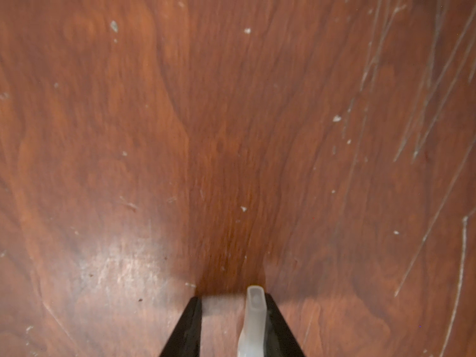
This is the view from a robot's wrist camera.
Seen from the wrist camera, the translucent whitish plastic cap at <250, 347> is offset from the fingertips by 0.008 metres to the right.
The up/down offset of the translucent whitish plastic cap at <250, 347> from the tool axis, in the gripper frame, is 0.016 metres down.
